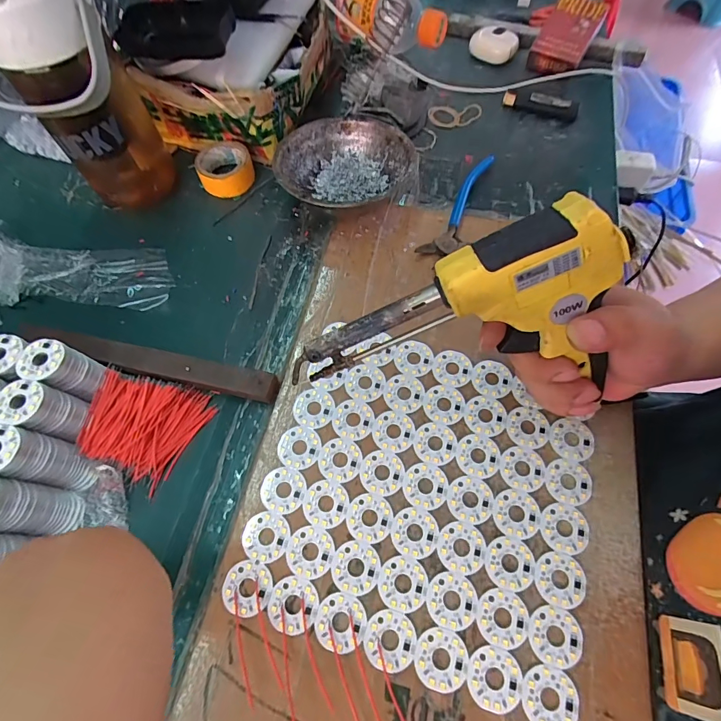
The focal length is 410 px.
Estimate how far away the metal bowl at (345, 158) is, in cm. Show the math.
Endpoints: (272, 163), (418, 163)
Actual size ≈ 14.1 cm
Size in pixels = 418 − 272 = 146 px
Depth = focal length × actual size / size in pixels = 410 × 14.1 / 146 = 39.6 cm
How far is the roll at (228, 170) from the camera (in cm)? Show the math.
Endpoints: (195, 169), (254, 169)
Actual size ≈ 6.0 cm
Size in pixels = 254 − 195 = 59 px
Depth = focal length × actual size / size in pixels = 410 × 6.0 / 59 = 41.7 cm
